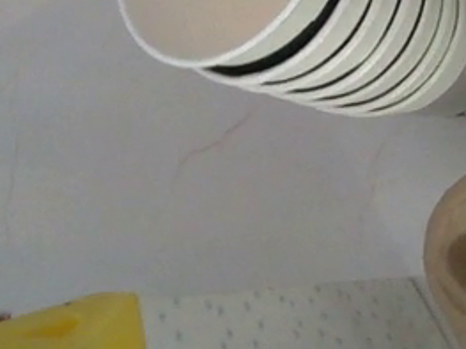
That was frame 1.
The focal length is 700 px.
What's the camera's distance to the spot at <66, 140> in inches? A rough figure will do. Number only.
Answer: 24
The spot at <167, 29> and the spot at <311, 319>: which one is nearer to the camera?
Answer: spot at <167, 29>
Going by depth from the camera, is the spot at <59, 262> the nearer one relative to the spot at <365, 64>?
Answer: no
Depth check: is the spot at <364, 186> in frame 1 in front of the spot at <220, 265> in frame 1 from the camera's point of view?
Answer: yes
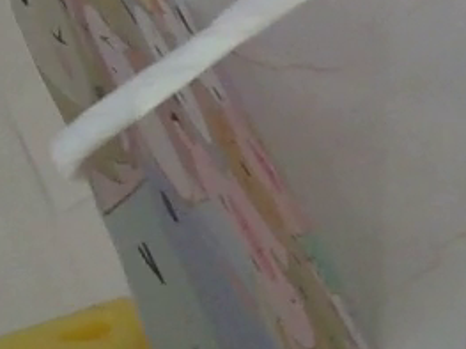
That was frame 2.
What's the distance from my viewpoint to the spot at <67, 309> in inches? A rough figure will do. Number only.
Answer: 15
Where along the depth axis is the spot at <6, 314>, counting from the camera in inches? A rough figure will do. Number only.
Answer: 15
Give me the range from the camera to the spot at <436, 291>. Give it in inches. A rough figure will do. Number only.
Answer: 13
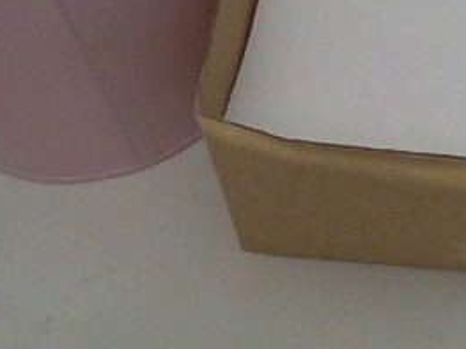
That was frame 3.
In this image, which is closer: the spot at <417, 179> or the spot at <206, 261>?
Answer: spot at <417, 179>
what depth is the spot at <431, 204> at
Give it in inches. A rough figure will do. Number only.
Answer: 5
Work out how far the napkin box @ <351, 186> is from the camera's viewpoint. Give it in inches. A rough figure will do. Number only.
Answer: 5
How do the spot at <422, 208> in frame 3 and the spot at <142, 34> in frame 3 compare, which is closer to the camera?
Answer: spot at <422, 208> in frame 3
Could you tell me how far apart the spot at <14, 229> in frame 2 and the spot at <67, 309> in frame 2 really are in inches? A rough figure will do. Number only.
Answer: 2
